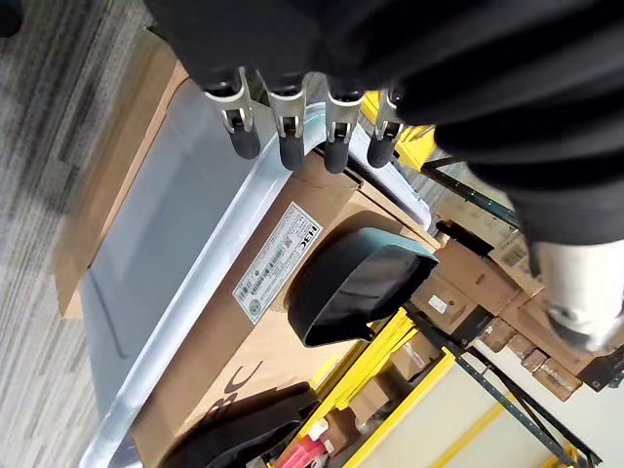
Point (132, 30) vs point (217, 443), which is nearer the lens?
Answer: point (217, 443)
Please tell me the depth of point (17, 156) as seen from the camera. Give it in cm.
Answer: 52.8
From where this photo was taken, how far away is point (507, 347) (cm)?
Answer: 153.5
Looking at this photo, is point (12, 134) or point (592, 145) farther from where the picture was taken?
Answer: point (12, 134)
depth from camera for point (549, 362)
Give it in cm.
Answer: 135.4
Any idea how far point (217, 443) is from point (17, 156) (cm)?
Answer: 59.8
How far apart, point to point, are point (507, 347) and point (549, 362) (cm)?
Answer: 19.7
